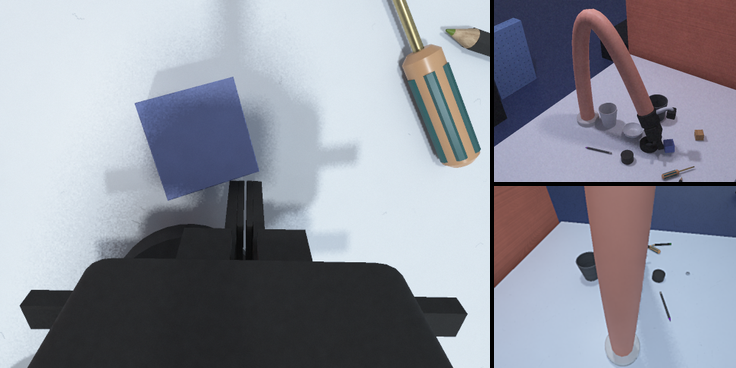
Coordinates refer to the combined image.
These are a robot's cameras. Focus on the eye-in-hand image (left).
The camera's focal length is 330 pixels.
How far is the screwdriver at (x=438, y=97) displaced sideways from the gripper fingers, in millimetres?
85 right

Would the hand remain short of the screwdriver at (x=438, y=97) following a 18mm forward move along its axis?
yes

